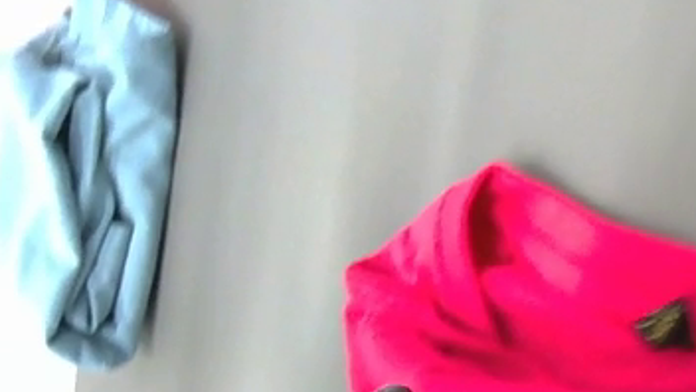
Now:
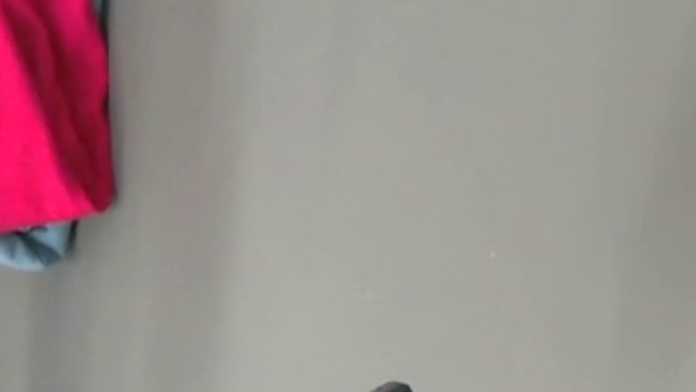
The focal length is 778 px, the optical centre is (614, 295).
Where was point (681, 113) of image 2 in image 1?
out of view
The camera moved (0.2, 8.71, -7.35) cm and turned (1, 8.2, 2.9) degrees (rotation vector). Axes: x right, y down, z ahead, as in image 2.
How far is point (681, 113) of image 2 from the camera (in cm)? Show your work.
Same point in image 1: out of view, so can't triangulate
Depth by eye ≈ 24.1 cm
